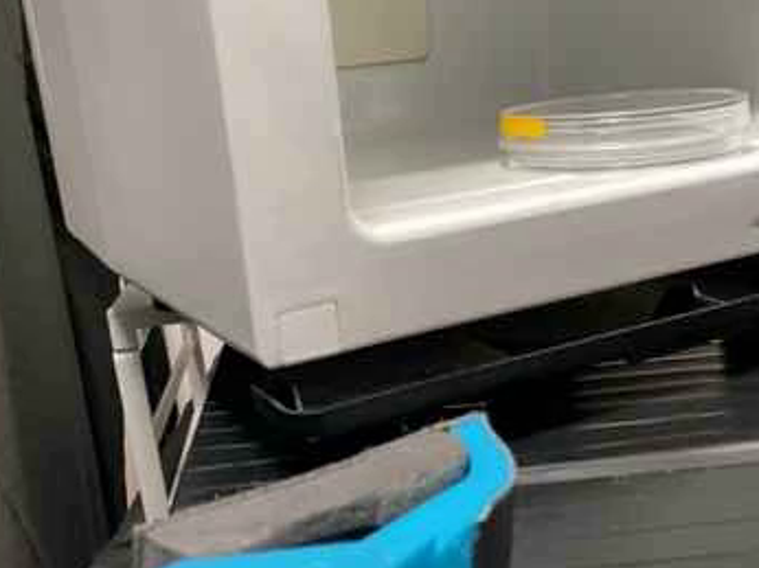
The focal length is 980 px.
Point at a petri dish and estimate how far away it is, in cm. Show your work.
Location: (665, 126)
Edges: (500, 138), (748, 121)
Size in pixels = √((748 − 500)² + (138 − 121)²) = 249 px
Real size ≈ 9.0 cm
Depth = focal length × real size ÷ size in pixels = 980 × 9.0 ÷ 249 = 35.4 cm
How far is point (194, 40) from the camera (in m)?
0.263
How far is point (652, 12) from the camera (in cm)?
53.7
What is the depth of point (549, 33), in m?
0.620
